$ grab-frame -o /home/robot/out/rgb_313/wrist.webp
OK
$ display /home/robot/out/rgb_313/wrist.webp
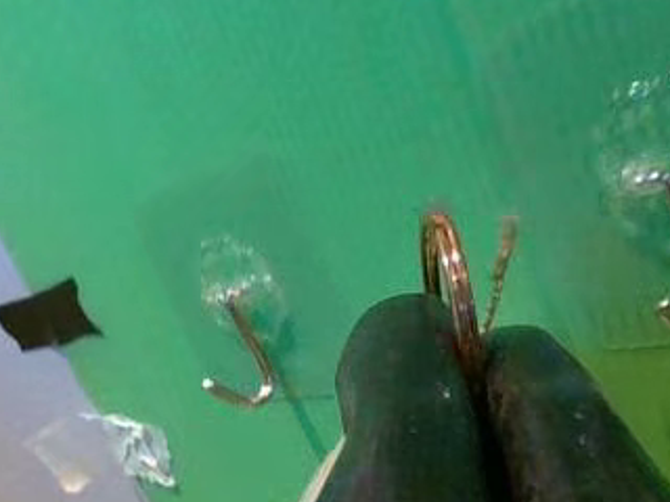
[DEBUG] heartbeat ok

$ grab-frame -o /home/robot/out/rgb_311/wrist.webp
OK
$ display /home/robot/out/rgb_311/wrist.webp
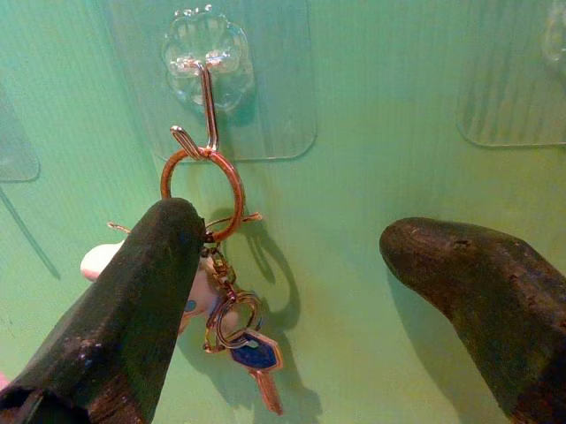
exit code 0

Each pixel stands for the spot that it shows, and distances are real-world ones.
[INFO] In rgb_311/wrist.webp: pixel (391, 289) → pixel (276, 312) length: 4.4 cm.
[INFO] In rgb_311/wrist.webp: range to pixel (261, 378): 13.2 cm.
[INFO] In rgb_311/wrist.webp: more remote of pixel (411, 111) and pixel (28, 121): Pixel (28, 121).
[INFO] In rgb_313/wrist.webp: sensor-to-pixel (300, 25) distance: 17.4 cm.
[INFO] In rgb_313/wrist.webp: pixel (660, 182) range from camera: 13.4 cm.
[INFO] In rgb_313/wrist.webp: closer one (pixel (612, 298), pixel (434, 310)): Pixel (434, 310).
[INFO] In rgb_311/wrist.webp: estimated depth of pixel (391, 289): 12.1 cm.
